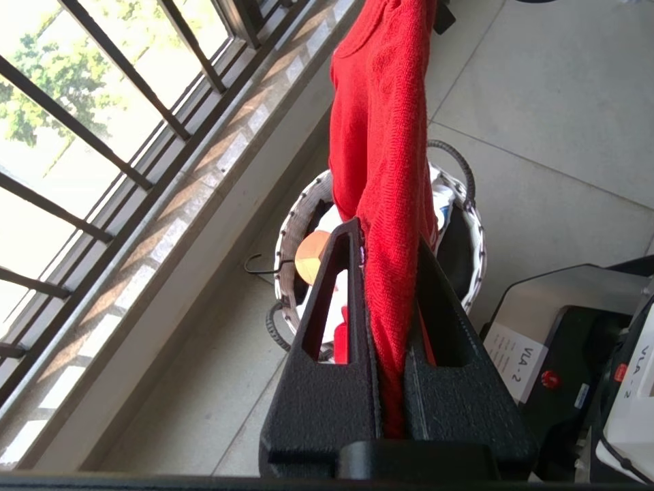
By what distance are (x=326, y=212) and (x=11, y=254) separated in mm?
563

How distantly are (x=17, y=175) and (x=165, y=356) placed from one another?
539 mm

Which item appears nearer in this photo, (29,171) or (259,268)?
(29,171)

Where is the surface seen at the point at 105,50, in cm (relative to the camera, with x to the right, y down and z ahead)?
(-35.1, -30.9, 70.6)

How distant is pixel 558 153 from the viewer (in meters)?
1.12

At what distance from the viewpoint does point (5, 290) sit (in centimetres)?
79.7

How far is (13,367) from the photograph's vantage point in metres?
0.83

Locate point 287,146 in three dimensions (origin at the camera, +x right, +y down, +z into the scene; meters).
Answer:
(-0.098, -0.245, 1.103)

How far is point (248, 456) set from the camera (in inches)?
40.18

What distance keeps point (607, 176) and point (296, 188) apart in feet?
2.59

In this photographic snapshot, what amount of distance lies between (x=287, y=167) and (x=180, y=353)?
0.55 meters

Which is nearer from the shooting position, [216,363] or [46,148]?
[46,148]

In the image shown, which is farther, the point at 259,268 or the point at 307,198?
the point at 259,268

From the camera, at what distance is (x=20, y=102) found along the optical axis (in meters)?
0.68

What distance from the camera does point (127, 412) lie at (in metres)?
1.06

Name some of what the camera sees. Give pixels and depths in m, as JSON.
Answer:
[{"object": "laundry basket", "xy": [291, 232], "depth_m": 0.843}]

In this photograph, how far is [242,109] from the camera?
3.370 ft

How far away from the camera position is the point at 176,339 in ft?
3.57
